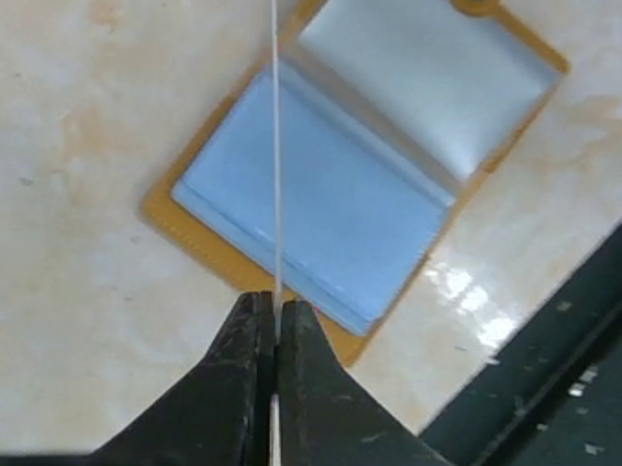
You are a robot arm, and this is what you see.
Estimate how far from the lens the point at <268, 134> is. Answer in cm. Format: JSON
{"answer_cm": 30.7}
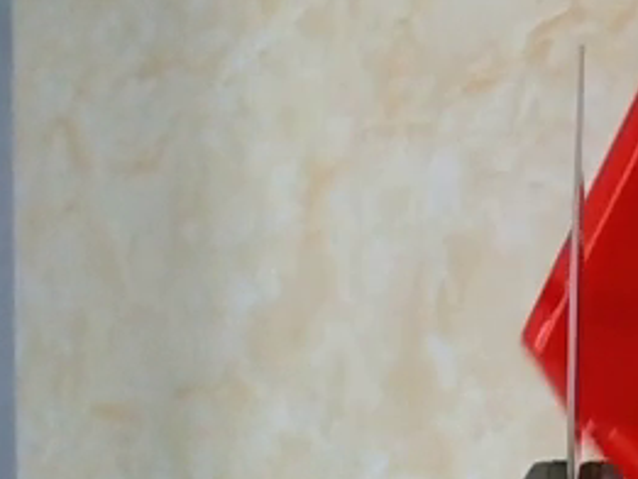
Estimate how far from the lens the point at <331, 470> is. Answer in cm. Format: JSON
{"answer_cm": 47.5}
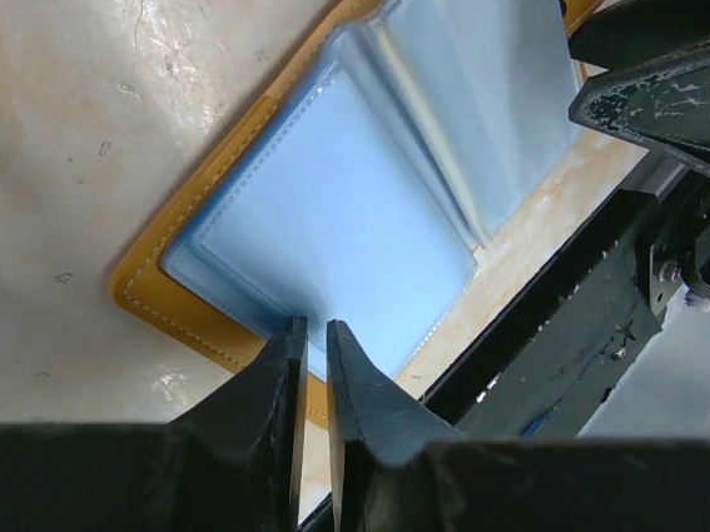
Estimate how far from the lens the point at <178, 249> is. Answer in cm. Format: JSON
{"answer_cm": 12.4}
